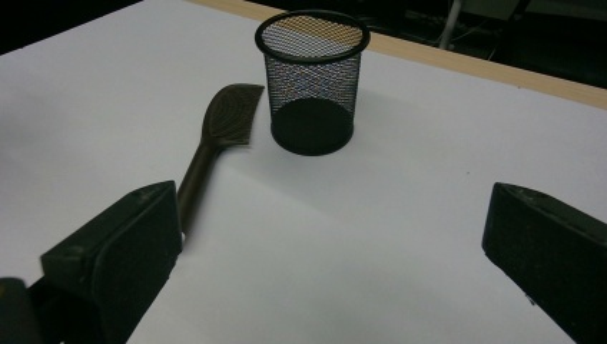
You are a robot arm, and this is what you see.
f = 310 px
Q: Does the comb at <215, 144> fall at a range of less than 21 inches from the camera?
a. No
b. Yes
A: b. Yes
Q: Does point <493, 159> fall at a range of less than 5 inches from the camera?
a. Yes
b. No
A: b. No
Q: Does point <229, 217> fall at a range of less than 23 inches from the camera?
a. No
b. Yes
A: b. Yes
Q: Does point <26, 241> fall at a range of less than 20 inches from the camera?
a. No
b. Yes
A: b. Yes
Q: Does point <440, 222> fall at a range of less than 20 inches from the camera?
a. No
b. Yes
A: b. Yes
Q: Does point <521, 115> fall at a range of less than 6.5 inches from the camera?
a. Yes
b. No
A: b. No
